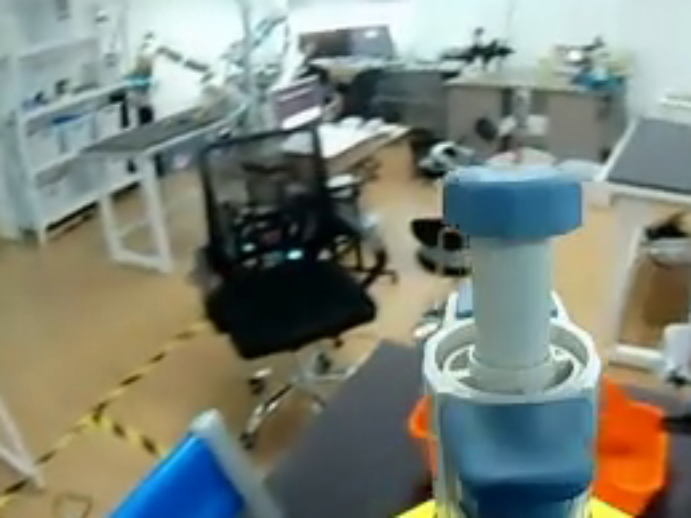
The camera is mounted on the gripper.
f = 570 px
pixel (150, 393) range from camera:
7.2 ft
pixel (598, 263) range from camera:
9.1 ft
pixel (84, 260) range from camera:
11.7 ft
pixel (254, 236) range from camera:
6.2 ft
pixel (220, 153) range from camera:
5.7 ft
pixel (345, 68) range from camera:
16.5 ft
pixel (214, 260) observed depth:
5.7 ft
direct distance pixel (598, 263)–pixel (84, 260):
10.6 ft
